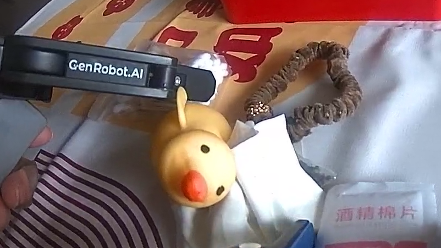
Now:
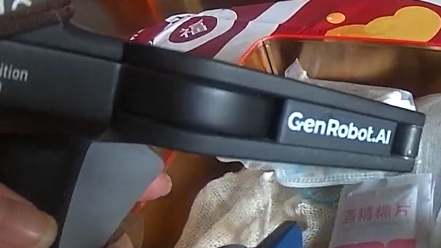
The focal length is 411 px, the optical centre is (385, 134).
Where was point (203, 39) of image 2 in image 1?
out of view
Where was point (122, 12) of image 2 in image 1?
out of view
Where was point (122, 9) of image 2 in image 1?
out of view
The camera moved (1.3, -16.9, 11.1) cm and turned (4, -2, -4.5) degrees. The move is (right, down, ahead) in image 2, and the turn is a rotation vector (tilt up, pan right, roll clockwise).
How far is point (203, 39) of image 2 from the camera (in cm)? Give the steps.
In image 1: out of view, so can't triangulate
Depth by eye ≈ 38.9 cm
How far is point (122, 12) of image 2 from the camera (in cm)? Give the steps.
In image 1: out of view, so can't triangulate
Depth by eye ≈ 166.3 cm
